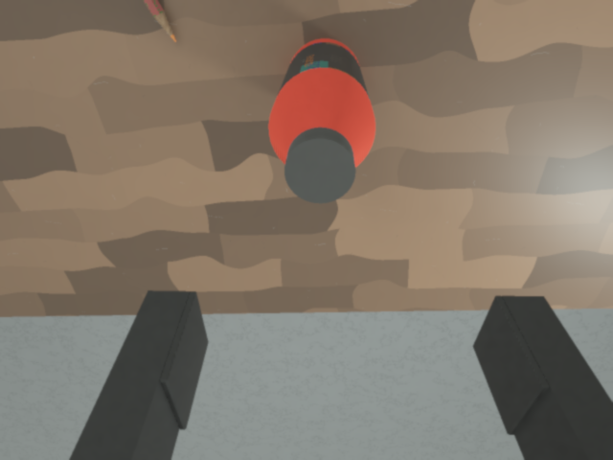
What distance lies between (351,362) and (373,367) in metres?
0.093

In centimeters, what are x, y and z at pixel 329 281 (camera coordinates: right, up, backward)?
(2.5, -5.5, -40.9)

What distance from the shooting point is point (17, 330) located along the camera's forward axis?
1.504 m

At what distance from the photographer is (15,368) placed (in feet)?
5.432

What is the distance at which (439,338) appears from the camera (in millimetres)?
1411

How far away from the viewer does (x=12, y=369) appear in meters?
1.661

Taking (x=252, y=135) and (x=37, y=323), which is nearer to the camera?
(x=252, y=135)

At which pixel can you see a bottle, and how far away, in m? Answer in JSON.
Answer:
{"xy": [322, 112], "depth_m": 0.171}

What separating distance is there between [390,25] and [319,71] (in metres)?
0.115

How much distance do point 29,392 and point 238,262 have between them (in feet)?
6.432

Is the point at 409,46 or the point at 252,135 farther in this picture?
the point at 252,135

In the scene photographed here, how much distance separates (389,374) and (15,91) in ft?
5.038

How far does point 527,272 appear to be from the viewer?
15.32 inches

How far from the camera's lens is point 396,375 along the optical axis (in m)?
1.550

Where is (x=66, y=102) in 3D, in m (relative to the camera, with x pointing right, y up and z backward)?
(-0.197, 0.105, -0.311)

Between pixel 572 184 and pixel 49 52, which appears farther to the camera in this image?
pixel 572 184

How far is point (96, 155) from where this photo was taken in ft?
1.107

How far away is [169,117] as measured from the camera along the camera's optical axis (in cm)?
31.4
